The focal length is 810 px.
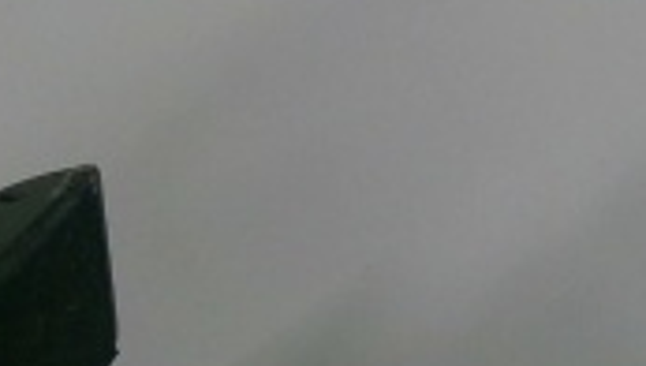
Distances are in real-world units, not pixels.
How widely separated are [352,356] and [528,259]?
3.2 cm

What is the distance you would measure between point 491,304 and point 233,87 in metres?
0.064

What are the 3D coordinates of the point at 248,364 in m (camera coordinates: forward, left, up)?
(0.131, 0.012, -0.029)

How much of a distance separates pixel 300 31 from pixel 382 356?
0.217ft

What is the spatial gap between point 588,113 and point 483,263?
33 mm

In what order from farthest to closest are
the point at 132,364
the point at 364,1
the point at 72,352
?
the point at 364,1 > the point at 132,364 > the point at 72,352

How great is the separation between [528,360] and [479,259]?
1.8 cm

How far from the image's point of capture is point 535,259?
0.421ft

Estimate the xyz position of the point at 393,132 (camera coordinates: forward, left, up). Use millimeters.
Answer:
(144, -13, 9)

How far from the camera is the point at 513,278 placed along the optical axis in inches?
5.03

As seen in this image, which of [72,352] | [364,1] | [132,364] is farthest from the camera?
[364,1]

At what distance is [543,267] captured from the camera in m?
0.128

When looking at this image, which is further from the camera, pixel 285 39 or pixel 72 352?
pixel 285 39

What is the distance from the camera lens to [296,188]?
0.143m

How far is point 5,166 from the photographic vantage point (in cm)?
15.9

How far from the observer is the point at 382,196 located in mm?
139

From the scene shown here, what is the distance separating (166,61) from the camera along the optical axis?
0.533 ft

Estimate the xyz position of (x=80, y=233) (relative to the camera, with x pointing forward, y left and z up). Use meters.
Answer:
(0.088, 0.026, -0.005)

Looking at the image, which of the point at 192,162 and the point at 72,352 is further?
the point at 192,162

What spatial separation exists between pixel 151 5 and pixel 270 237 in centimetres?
6.1

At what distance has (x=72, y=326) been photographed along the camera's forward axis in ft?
0.286

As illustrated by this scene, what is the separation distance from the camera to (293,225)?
0.140 m

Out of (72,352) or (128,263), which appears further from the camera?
(128,263)
